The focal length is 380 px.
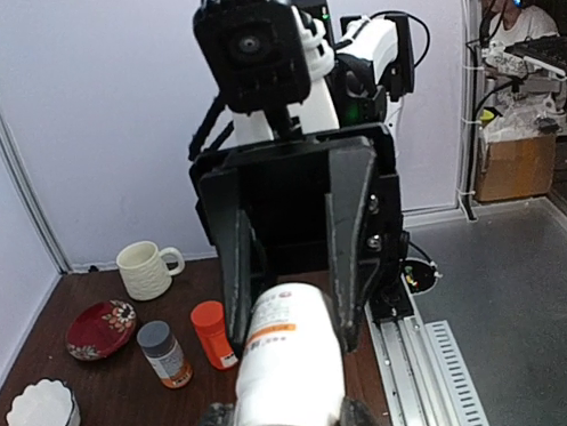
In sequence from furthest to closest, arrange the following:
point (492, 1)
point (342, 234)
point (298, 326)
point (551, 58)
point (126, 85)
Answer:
1. point (126, 85)
2. point (492, 1)
3. point (551, 58)
4. point (342, 234)
5. point (298, 326)

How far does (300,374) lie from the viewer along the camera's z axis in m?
0.096

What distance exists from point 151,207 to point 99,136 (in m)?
0.200

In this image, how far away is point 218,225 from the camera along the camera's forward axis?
0.500ft

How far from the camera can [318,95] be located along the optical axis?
174 mm

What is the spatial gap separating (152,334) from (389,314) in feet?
1.233

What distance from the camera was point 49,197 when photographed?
822mm

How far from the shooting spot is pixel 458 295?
2.038ft

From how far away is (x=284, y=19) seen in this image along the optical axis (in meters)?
0.120

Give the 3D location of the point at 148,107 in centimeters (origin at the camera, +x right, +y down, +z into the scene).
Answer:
(-27.2, -21.3, 72.7)

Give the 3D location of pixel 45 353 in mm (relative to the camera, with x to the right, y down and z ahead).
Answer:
(-479, 279, 634)

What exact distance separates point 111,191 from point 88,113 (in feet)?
0.618

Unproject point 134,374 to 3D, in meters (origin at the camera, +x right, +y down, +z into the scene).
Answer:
(-0.253, 0.271, 0.578)

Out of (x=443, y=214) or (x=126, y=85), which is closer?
(x=126, y=85)

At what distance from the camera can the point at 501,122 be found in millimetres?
753

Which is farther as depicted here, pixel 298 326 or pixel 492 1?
pixel 492 1

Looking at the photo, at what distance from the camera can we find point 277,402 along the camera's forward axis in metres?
0.088

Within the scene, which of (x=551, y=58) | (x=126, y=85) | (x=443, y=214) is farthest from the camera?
(x=443, y=214)

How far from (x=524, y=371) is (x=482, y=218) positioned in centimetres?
41.5

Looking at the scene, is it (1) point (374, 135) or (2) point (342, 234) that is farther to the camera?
(1) point (374, 135)

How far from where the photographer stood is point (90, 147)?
766mm

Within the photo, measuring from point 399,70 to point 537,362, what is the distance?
0.478 meters

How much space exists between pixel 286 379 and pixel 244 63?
0.353 feet
